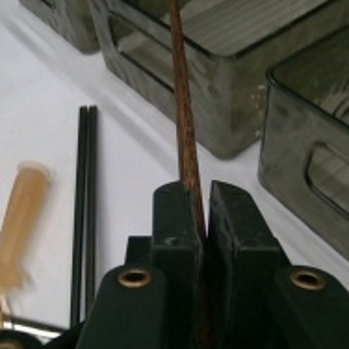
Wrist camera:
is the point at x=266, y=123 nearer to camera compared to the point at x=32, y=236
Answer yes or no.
Yes.
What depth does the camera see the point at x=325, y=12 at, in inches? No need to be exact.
Close to 9 inches.
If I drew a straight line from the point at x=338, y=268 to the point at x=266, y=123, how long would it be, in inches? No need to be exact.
The distance is about 3 inches.
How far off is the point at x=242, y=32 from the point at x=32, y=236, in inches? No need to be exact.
Just about 9 inches.
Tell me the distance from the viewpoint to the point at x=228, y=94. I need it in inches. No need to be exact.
Around 9 inches.
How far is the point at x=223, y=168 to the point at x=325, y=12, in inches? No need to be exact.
I get 4 inches.
